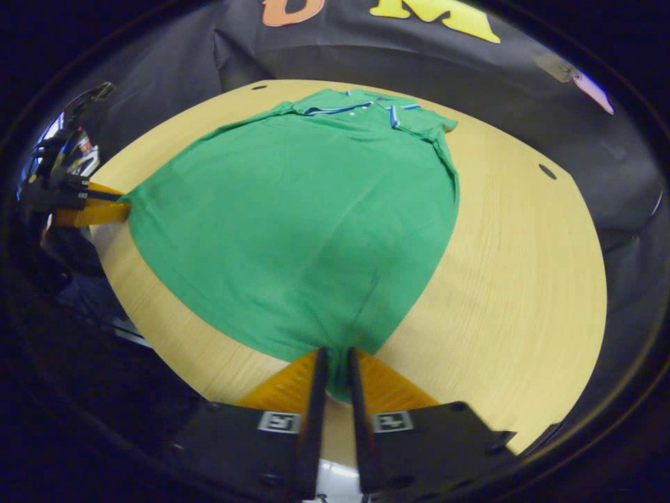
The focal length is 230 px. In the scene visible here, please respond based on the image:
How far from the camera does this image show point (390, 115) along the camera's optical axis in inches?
13.69

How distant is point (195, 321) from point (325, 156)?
239 millimetres

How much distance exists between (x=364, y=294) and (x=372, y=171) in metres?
0.160

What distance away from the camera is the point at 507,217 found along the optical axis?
212 millimetres

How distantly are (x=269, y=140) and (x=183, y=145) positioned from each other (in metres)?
0.189

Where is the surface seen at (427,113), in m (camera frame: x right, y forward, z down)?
(0.208, 0.383, -0.357)

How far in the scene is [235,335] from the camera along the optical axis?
13.7cm

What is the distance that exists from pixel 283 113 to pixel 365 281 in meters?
0.368

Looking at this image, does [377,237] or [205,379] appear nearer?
[205,379]

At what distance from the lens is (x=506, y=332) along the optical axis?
0.453 feet

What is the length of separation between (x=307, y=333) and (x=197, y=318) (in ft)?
0.285

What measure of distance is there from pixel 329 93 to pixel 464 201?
0.459 metres

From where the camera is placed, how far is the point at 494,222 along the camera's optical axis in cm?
20.6

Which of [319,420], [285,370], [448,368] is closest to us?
[319,420]

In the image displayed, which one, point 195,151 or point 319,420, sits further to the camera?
point 195,151

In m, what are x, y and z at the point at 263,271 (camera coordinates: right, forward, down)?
(-0.055, 0.164, 0.017)

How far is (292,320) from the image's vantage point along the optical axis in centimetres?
14.5

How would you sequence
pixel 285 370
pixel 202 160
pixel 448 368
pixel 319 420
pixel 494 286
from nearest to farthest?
1. pixel 319 420
2. pixel 285 370
3. pixel 448 368
4. pixel 494 286
5. pixel 202 160

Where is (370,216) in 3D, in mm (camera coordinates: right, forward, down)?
(32, 197, -35)

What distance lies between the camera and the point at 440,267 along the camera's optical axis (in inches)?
6.76

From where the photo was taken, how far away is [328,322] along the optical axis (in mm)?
145

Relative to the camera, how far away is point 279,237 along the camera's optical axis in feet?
0.596

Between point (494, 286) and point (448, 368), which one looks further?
point (494, 286)
